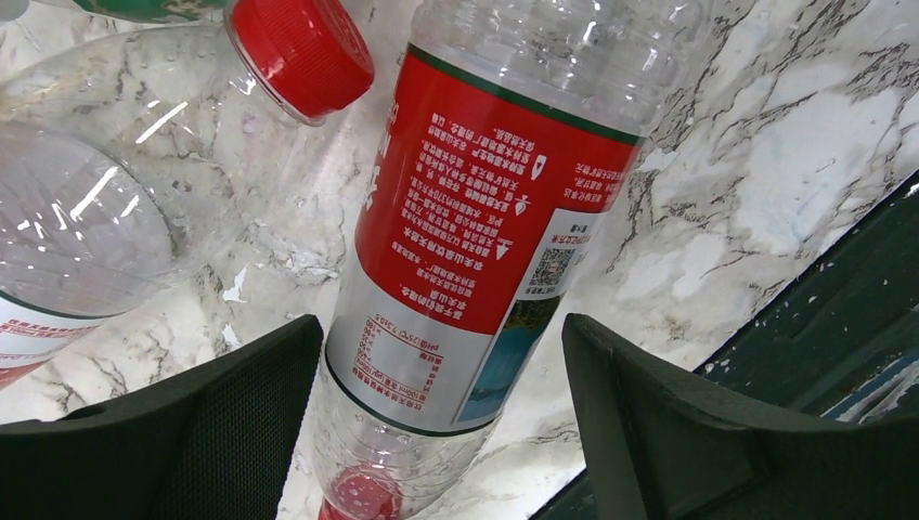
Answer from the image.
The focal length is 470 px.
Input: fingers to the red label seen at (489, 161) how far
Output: Roughly 69 millimeters.
